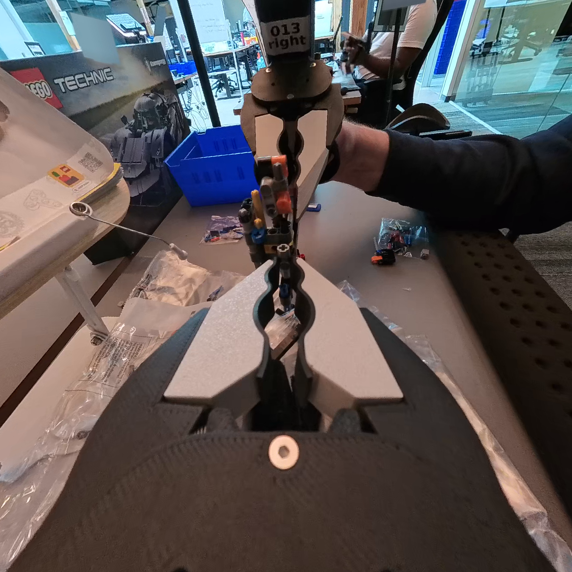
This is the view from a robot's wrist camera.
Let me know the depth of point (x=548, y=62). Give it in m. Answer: Depth: 2.917 m.
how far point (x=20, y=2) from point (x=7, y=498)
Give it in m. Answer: About 7.361 m, straight-line.
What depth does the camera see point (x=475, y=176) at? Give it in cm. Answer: Maybe 29.7 cm.
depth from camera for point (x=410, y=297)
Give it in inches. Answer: Approximately 12.1 in.
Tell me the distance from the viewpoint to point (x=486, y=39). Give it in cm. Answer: The camera is 304.8 cm from point (x=486, y=39).
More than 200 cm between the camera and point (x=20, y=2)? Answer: yes
